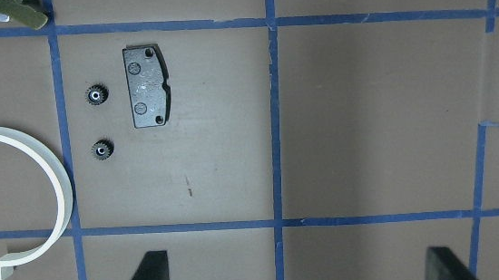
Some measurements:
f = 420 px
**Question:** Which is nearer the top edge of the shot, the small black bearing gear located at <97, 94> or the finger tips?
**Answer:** the small black bearing gear located at <97, 94>

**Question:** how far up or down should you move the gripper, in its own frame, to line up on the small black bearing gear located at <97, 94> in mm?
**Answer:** 35 mm up

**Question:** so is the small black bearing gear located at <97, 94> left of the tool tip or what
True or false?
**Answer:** true

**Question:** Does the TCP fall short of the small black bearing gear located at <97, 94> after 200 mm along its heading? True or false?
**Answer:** true

